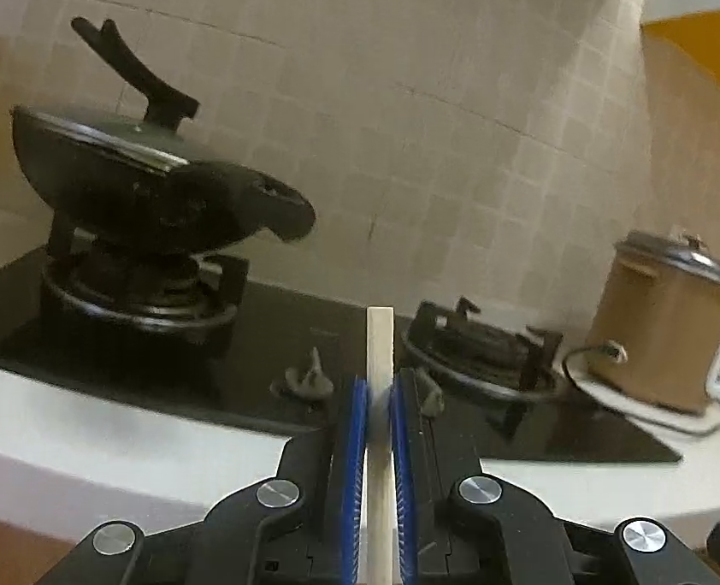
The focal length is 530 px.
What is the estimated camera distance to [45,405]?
0.281m

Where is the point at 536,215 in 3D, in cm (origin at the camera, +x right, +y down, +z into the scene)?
(32.9, -14.1, 93.7)

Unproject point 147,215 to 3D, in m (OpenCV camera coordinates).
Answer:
(-0.176, -0.062, 0.409)

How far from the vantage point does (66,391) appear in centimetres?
30.6

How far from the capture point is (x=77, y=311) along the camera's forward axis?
0.426m

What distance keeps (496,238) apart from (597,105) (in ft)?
1.126

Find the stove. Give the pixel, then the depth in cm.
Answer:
[262,370], 44.7 cm

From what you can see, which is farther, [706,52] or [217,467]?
[706,52]

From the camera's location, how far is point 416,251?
0.898 metres

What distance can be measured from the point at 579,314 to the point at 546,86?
1.515 feet

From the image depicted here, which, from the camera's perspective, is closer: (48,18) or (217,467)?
(217,467)

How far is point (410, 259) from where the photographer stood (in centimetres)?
89.8

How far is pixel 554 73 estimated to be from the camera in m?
0.874

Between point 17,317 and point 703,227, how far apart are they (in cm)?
130.9

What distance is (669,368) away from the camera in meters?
0.683

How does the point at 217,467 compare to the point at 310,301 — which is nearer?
the point at 217,467

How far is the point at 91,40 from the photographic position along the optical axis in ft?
1.273

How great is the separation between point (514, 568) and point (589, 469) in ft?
1.389
